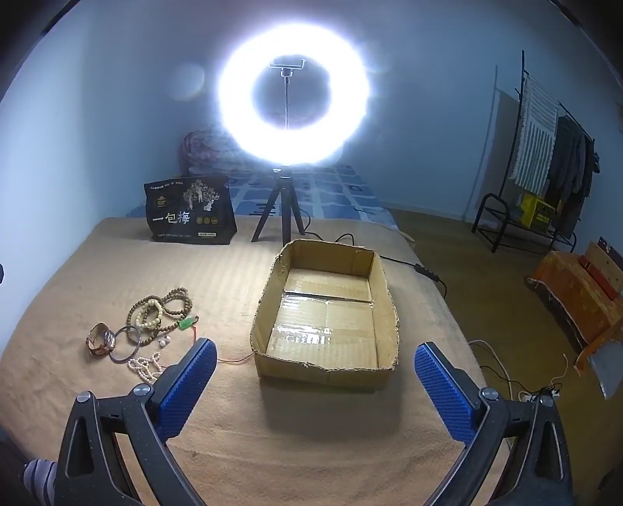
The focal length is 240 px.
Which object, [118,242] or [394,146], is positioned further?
[394,146]

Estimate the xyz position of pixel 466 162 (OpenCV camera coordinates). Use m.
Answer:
(1.289, -0.910, 1.573)

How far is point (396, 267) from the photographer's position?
53.1 cm

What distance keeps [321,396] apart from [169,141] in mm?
1254

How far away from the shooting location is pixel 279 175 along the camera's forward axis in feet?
1.519

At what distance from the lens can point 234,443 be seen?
0.677 ft

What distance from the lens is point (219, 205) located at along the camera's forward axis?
1.661 ft

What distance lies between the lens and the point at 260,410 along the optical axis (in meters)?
0.247

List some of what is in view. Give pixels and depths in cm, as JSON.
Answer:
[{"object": "empty cardboard box", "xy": [389, 308], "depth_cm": 32.9}]

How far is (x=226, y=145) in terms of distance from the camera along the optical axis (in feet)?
3.455

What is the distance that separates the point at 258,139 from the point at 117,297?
0.424 m

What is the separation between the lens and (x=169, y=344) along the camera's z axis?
30.1 cm

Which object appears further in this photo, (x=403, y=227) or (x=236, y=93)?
(x=403, y=227)

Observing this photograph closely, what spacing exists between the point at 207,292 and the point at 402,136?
1738 mm

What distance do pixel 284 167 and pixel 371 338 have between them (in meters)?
0.364

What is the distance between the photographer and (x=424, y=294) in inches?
17.95

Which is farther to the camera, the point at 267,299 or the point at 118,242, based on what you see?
the point at 118,242

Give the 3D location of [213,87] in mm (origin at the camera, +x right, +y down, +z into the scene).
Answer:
(-621, -1133, 1059)
